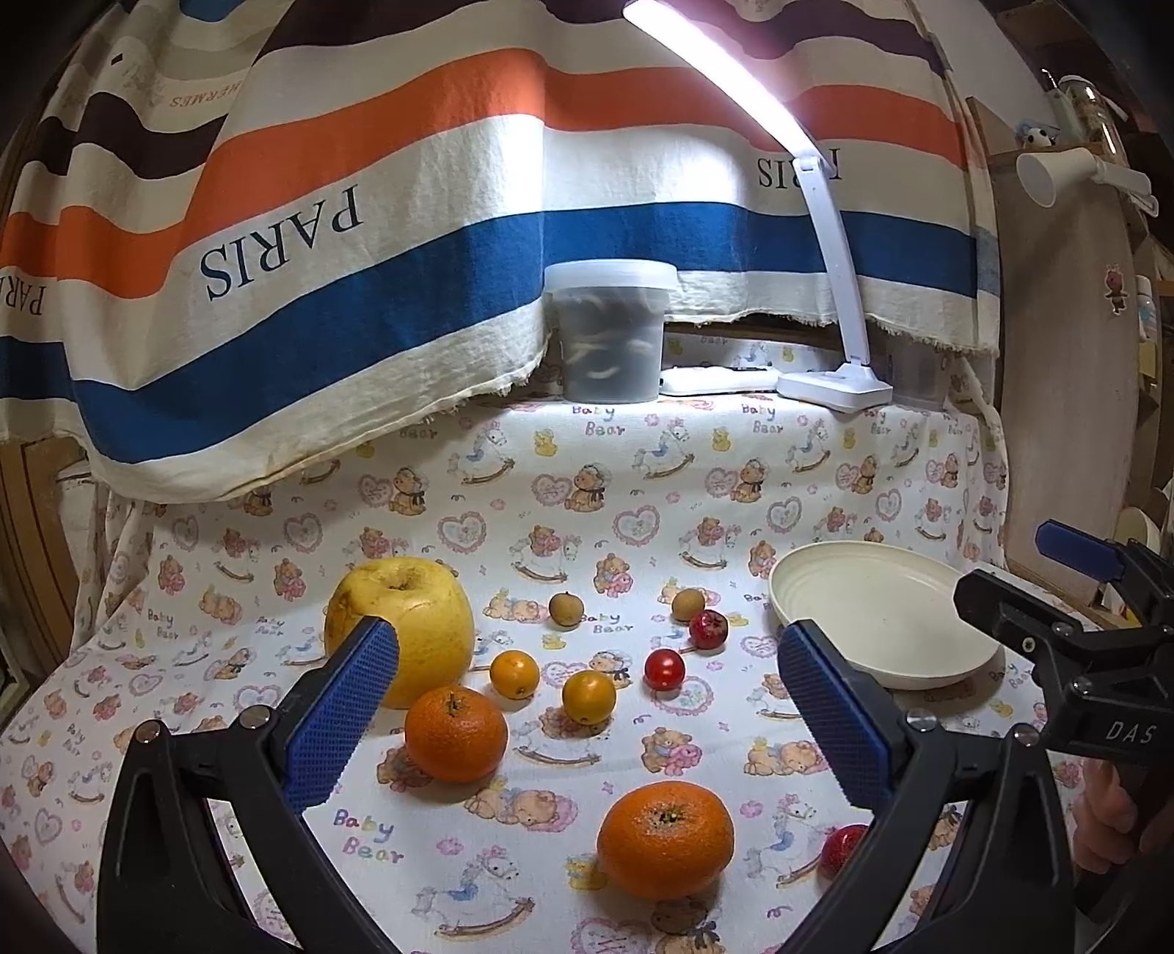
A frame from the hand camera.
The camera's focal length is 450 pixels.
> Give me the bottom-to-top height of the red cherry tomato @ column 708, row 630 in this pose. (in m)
0.021
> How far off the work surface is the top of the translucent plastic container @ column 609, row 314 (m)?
0.245
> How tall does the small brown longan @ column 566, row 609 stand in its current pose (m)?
0.021
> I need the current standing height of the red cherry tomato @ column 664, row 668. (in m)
0.019
